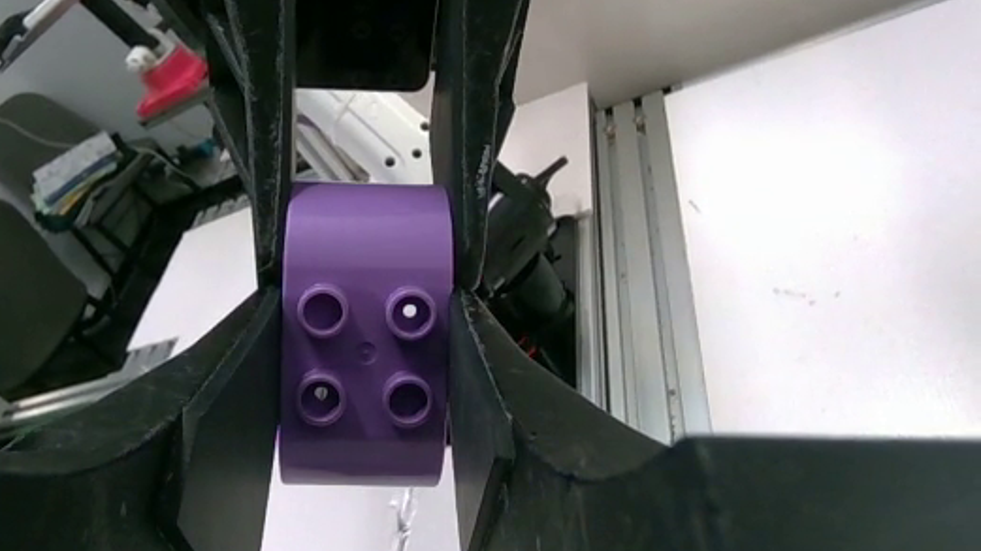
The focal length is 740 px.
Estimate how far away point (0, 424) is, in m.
0.91
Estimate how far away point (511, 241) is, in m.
0.50
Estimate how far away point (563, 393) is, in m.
0.09
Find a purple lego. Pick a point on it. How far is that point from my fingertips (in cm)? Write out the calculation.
Where the fingertips would meet: at (366, 304), depth ≈ 14.9 cm
Purple lego: at (368, 271), depth ≈ 13.8 cm
Forward = object depth - fingertip depth = 13.8 - 14.9 = -1.1 cm
Right of the fingertips ≈ 0.1 cm
Down from the fingertips ≈ -0.7 cm
Total distance = √(forward² + right² + down²) = √((-1.1)² + 0.1² + (-0.7)²) = 1.3 cm
